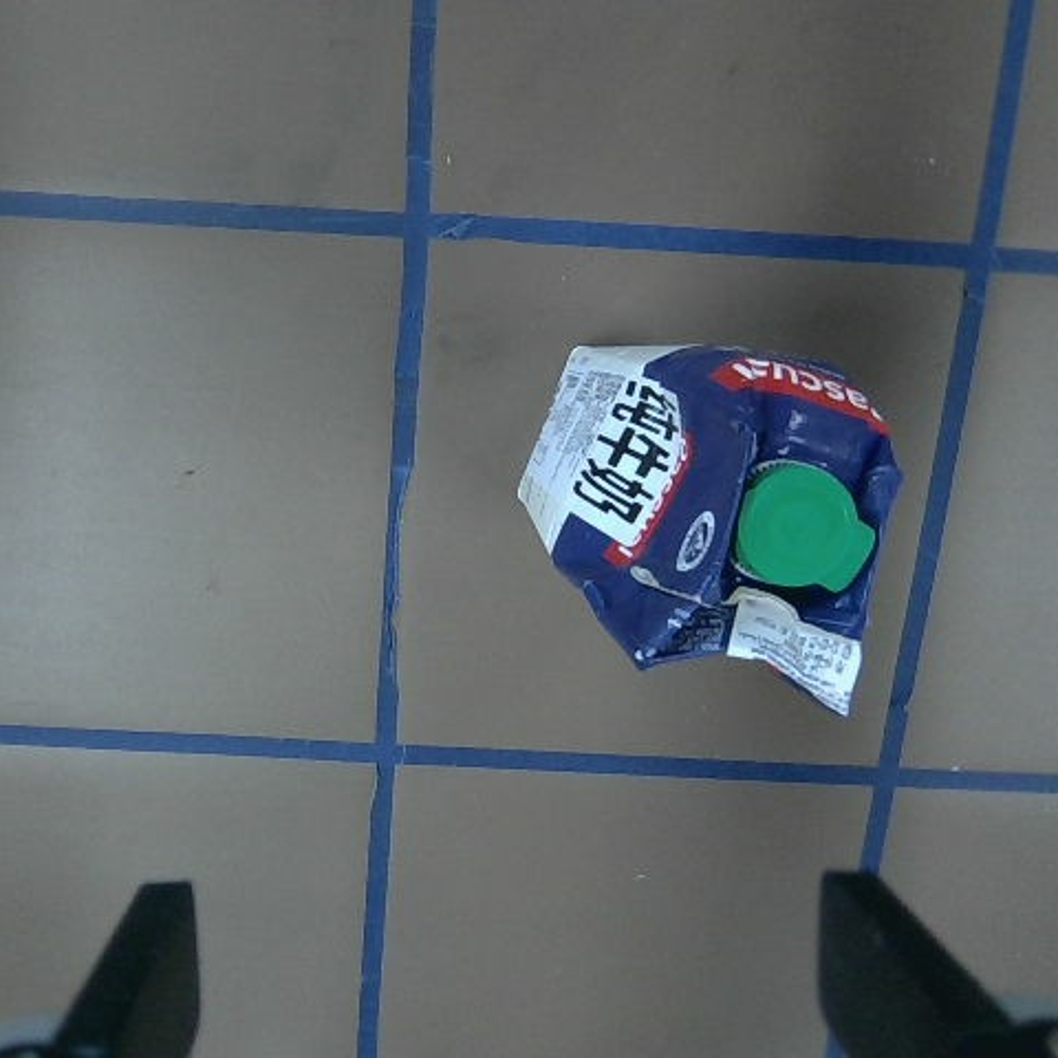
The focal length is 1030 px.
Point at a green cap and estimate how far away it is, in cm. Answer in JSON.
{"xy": [801, 534], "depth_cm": 25.9}
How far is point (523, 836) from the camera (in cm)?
49.0
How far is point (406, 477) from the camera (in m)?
0.448
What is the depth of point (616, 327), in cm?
43.3
